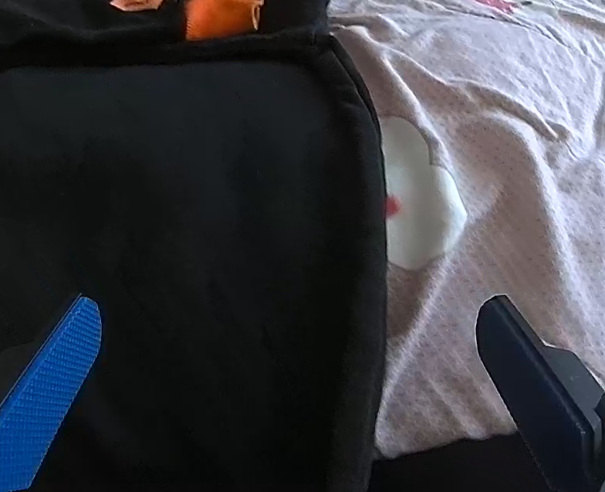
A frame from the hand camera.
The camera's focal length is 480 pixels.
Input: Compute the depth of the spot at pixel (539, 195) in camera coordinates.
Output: 0.207 meters.
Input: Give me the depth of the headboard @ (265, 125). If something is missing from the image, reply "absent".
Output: absent
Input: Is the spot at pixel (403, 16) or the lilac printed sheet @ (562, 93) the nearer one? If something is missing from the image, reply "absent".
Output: The lilac printed sheet @ (562, 93).
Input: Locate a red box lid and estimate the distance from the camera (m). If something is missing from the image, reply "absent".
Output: absent
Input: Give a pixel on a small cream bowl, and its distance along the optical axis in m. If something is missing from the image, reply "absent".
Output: absent
